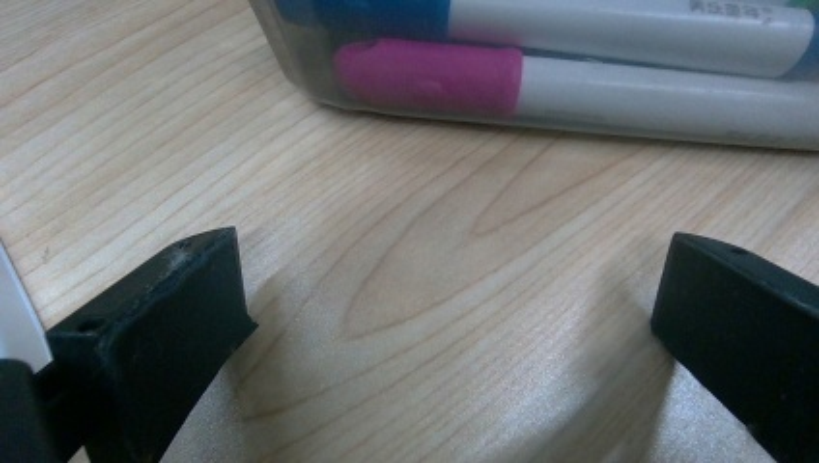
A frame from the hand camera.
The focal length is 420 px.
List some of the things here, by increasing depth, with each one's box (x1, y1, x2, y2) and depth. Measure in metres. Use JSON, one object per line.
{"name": "blue marker", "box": [276, 0, 819, 77], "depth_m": 0.093}
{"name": "clear plastic case", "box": [251, 0, 819, 150], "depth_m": 0.101}
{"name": "purple marker", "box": [334, 39, 819, 147], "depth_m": 0.105}

